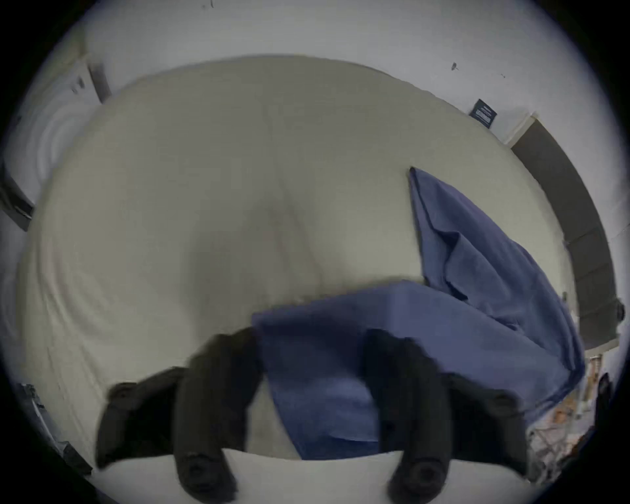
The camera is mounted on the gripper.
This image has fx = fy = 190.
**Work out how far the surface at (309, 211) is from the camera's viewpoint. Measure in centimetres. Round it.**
14 cm.

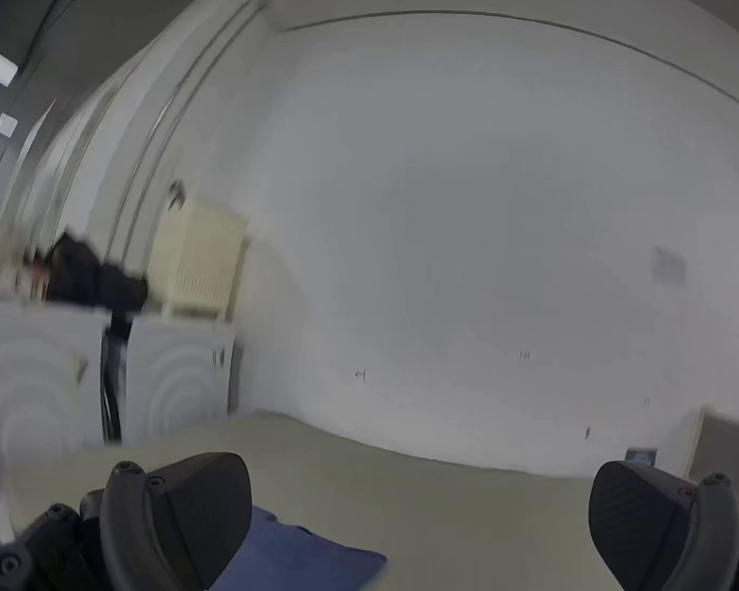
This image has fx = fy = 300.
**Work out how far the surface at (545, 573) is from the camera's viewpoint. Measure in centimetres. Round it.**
37 cm.

